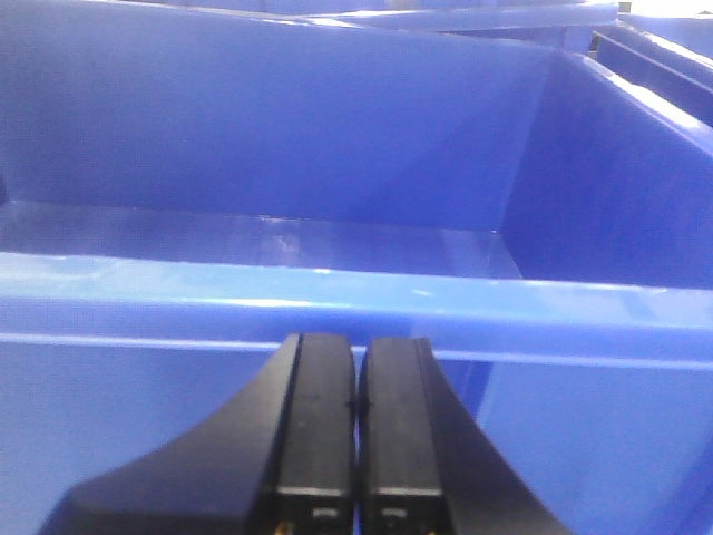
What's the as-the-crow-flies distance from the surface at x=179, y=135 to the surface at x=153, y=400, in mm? Close to 314 mm.
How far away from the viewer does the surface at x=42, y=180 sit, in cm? I'd say 45.1 cm.
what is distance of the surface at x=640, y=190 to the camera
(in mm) It's about 300 mm away.
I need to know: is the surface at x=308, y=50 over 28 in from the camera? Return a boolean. false
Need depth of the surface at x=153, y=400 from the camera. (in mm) Maybe 162 mm.
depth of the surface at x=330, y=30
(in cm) I'd estimate 40.2 cm.
